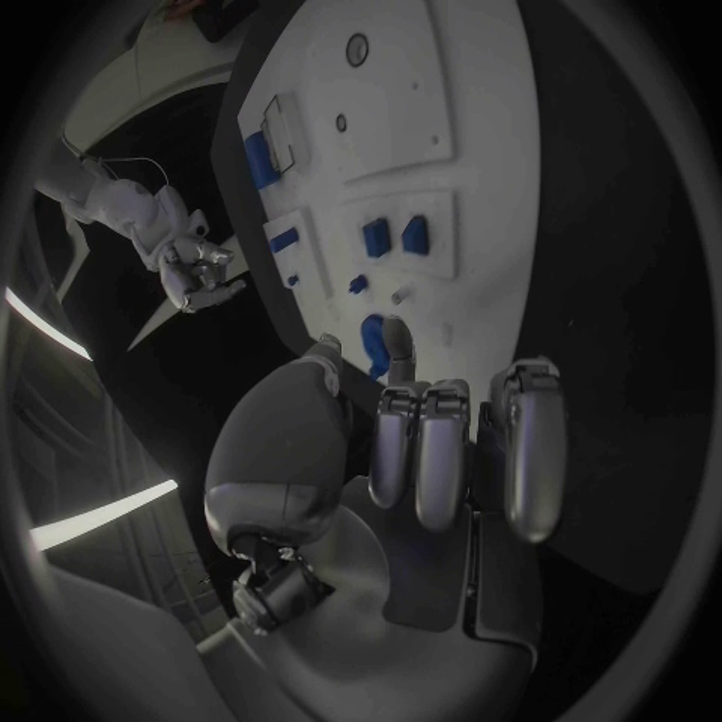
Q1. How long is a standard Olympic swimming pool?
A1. An Olympic swimming pool is 50 metres long.

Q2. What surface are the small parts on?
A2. They are on a pale, smooth tabletop or board with raised panels.

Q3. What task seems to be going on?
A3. Handling small parts on a board

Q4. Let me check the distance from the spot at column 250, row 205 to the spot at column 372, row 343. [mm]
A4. 389 mm.

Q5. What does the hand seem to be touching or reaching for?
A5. A curved blue piece

